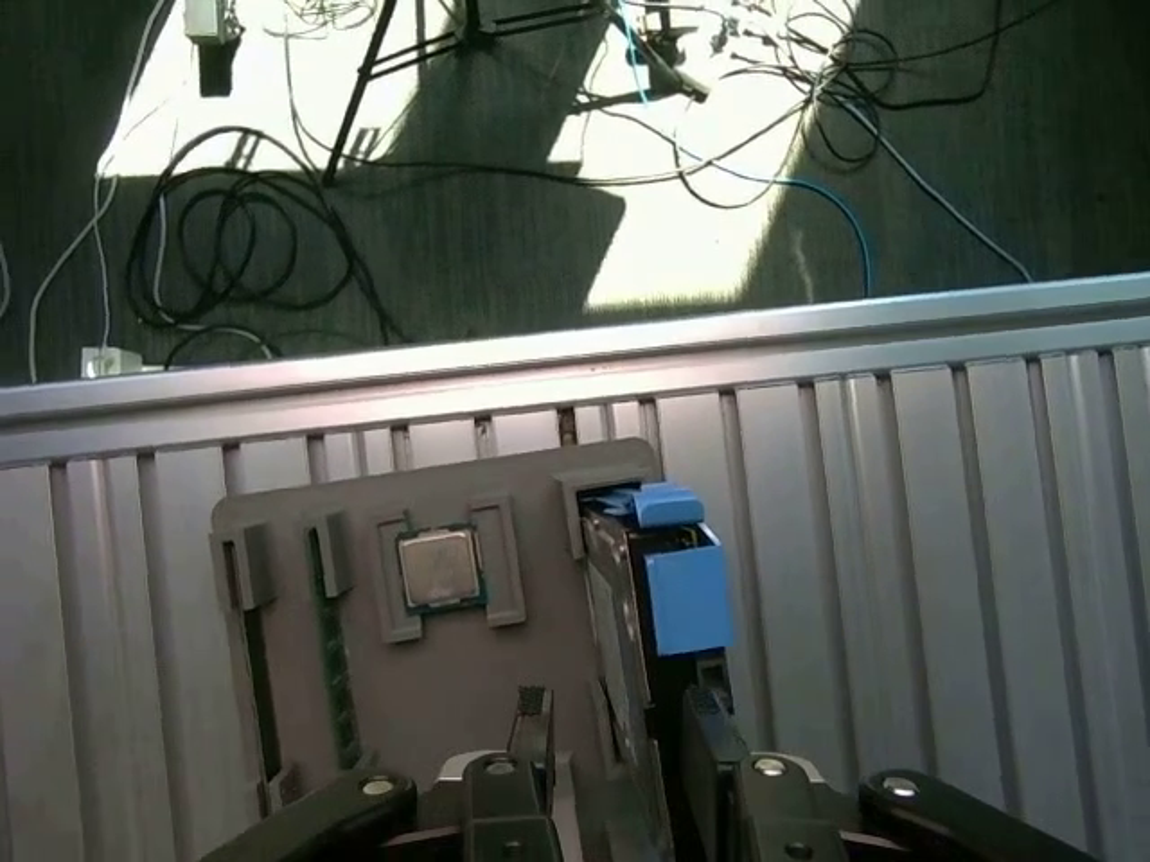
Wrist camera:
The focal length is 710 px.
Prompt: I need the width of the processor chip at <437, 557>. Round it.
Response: Somewhere near 4 cm.

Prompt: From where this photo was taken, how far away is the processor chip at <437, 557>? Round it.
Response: Looks like 32 cm.

